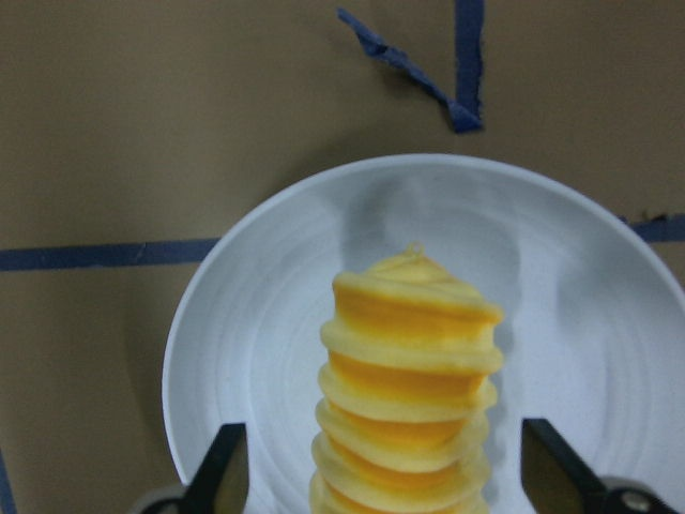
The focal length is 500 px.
(1) What's the left-right and up-down distance between where the gripper is pointing and the plate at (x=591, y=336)? No need to be exact.
Solution: right: 3 inches; up: 1 inch
(2) Find the distance between the plate and the camera. No need to be exact.
Solution: 7 inches
